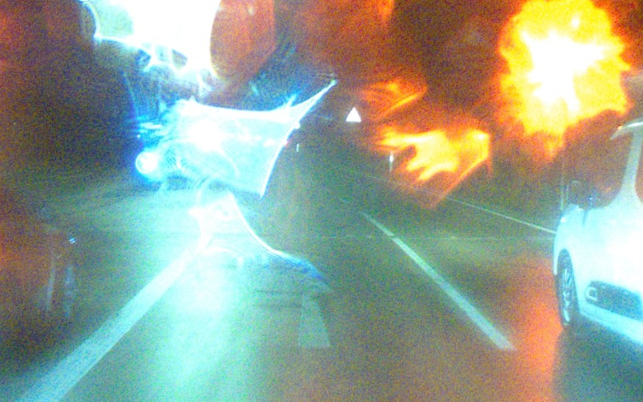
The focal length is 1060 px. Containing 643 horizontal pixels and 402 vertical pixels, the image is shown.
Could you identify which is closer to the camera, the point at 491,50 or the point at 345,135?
the point at 491,50

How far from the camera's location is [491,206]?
25.3 metres

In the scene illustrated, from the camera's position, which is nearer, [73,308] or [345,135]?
[73,308]

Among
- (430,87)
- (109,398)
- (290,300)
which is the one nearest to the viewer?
(109,398)

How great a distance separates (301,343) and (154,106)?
84.0 feet

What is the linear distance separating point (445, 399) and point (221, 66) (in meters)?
35.3

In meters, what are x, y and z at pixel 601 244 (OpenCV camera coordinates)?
(2.15, 0.32, 8.07)

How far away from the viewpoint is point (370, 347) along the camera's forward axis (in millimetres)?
8051

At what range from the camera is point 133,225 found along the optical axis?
3312cm

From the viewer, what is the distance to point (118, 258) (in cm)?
3297

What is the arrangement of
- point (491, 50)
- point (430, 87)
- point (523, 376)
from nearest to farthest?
point (523, 376) < point (491, 50) < point (430, 87)

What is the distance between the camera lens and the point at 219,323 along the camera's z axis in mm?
9011

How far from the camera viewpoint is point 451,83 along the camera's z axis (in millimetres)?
54105

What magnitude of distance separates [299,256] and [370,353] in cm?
654

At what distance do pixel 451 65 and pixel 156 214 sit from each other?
83.5 ft

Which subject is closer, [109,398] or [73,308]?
[109,398]

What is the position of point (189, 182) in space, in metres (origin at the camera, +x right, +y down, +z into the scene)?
(-4.14, -0.56, 33.35)

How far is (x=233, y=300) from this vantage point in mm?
10410

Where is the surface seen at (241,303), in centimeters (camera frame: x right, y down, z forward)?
(-75, 93, 1008)

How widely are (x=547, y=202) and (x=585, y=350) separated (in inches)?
623

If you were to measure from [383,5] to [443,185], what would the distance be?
1513 inches

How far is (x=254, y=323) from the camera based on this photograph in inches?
351

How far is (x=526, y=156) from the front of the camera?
87.4 feet
